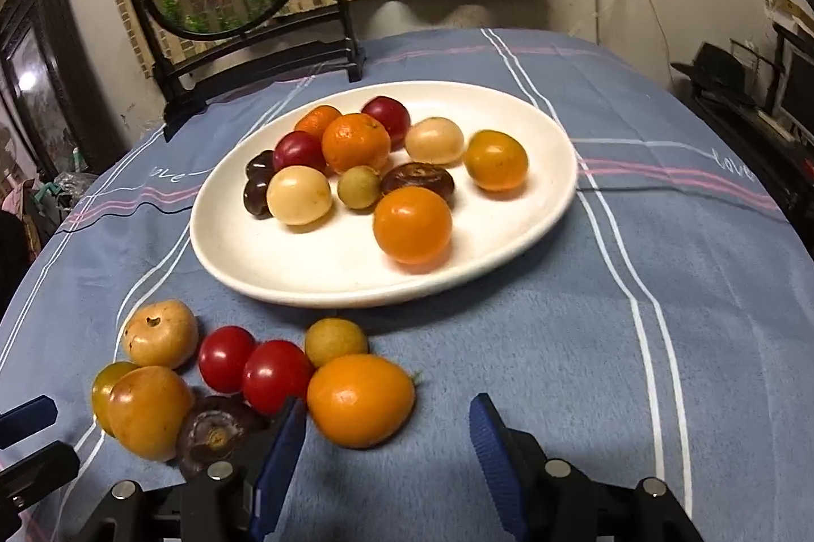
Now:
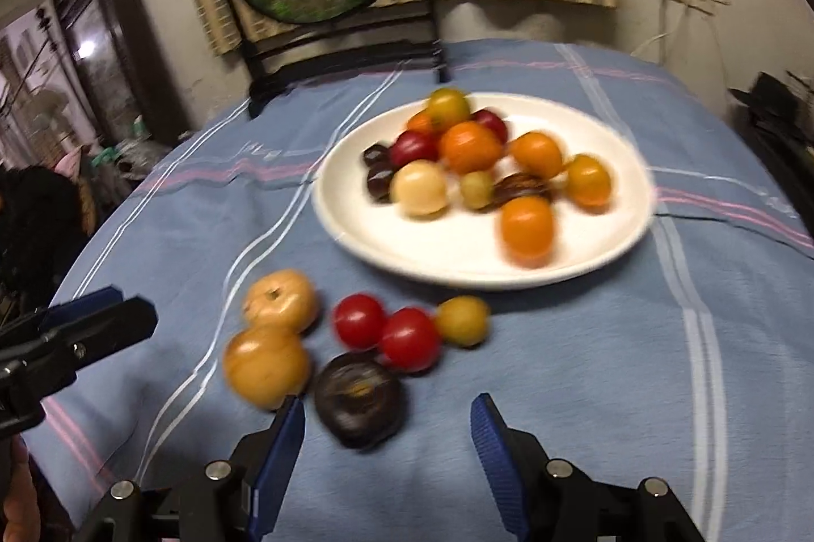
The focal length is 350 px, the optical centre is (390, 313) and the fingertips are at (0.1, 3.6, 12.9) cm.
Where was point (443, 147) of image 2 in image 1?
[324, 145]
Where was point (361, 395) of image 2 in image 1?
[220, 446]
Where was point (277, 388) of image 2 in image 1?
[153, 433]
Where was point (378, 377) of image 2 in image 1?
[234, 425]
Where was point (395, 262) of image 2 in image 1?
[259, 285]
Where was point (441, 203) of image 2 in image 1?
[323, 208]
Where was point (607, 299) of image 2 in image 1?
[525, 298]
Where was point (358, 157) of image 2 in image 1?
[243, 169]
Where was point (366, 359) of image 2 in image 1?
[232, 402]
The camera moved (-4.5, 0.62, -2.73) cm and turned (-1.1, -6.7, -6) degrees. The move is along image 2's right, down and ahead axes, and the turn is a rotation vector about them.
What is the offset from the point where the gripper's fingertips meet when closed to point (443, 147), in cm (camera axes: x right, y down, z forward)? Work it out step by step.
In image 1: (324, 145)
Lens distortion: too large to triangulate
Depth by eye ≈ 23.6 cm
Right of the camera ≈ 4.0 cm
Down from the camera ≈ -12.4 cm
From the fingertips = (right, down, depth) - fingertips = (4.0, -12.4, 23.6) - (0.1, 3.6, 12.9) = (3.9, -16.0, 10.7) cm
Would the fingertips close on that exact spot? no
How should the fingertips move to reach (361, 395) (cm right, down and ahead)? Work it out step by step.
In image 1: (220, 446)
Lens distortion: too large to triangulate
Depth by eye ≈ 15.4 cm
Right of the camera = (x - centre x) × depth / focal length = (361 - 390) × 15.4 / 350 = -1.3 cm
Down from the camera = (y - centre y) × depth / focal length = (395 - 313) × 15.4 / 350 = 3.6 cm
From the fingertips = (right, down, depth) - fingertips = (-1.3, 3.6, 15.4) - (0.1, 3.6, 12.9) = (-1.4, 0.0, 2.5) cm
Would the fingertips close on that exact spot? no
